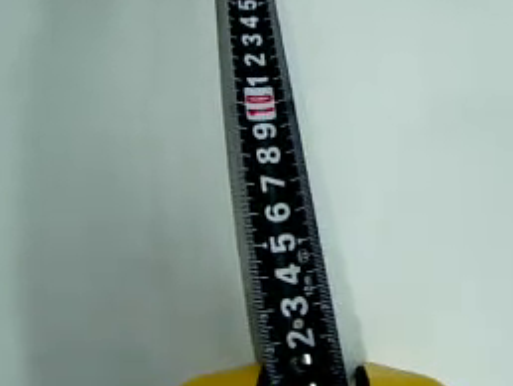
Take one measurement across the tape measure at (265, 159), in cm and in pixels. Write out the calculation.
Actual size ≈ 2.4 cm
Opposite edges: (230, 166), (301, 153)
Apparent size = √((301 - 230)² + (166 - 153)²) = 72 px
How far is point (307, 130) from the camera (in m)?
0.155
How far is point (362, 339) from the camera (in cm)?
12.9
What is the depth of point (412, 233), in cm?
14.2
